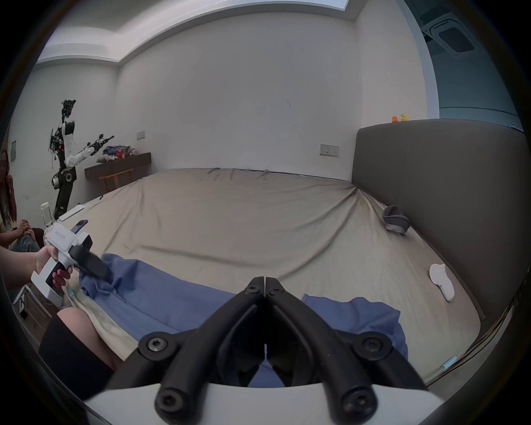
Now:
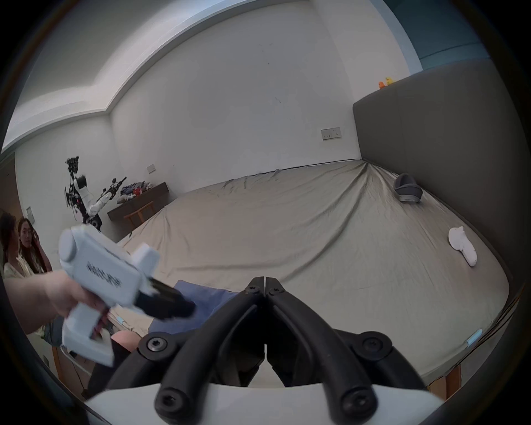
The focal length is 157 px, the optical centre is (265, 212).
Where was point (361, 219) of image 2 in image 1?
[348, 237]
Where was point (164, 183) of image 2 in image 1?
[149, 154]
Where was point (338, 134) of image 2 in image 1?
[336, 153]
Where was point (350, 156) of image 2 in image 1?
[340, 177]
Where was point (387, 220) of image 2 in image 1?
[373, 244]
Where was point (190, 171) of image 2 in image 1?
[179, 148]
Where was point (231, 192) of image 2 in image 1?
[216, 180]
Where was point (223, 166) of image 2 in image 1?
[213, 152]
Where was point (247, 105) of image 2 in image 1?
[256, 99]
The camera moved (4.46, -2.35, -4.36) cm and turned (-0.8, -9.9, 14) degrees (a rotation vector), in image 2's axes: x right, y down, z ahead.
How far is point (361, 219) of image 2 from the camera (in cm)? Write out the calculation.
In image 1: (348, 237)
Lens distortion: too large to triangulate
Estimated depth ≈ 45.3 cm
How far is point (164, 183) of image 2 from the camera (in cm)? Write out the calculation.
In image 1: (149, 154)
Lens distortion: too large to triangulate
Estimated depth ≈ 178.2 cm
